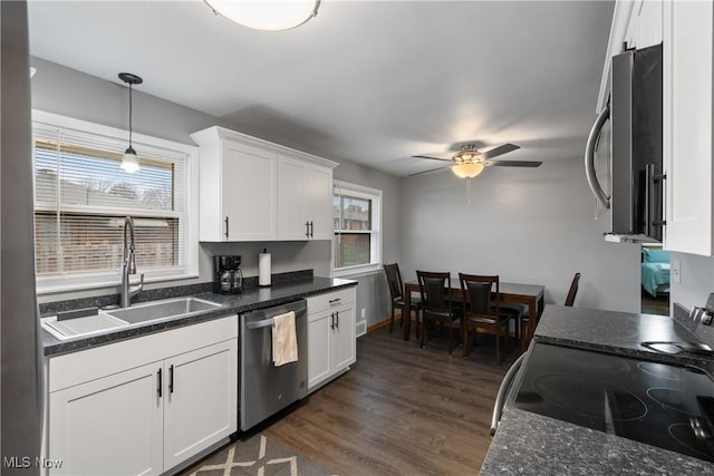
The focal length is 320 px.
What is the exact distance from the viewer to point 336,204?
433 cm

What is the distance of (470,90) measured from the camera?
227 cm

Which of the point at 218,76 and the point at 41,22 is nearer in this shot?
the point at 41,22

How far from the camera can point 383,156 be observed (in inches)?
163

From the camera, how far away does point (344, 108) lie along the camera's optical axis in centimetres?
263

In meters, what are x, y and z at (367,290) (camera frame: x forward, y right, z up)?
(4.71, 0.15, -0.76)

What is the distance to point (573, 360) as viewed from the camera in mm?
1309

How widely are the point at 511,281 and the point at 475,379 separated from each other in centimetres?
199

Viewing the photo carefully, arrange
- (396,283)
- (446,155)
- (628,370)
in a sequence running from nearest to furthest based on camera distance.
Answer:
(628,370) → (446,155) → (396,283)

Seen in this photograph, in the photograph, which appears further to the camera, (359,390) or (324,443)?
(359,390)

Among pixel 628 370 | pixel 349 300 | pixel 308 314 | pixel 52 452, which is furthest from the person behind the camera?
pixel 349 300

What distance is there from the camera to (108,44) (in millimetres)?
1736

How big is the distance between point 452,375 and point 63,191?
349 centimetres

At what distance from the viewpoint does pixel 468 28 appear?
1.60 m

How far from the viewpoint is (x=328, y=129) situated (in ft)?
10.3

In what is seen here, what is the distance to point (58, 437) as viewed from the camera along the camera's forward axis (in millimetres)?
1437

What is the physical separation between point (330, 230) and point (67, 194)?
2197 mm

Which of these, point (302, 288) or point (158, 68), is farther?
point (302, 288)

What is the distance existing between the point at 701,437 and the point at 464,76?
1988 millimetres

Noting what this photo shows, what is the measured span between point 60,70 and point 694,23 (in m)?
2.80

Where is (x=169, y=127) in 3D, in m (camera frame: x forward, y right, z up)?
(2.46, -1.43, 0.84)

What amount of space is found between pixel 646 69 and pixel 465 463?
221 centimetres

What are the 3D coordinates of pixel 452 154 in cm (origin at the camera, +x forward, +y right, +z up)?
(396, 117, 103)
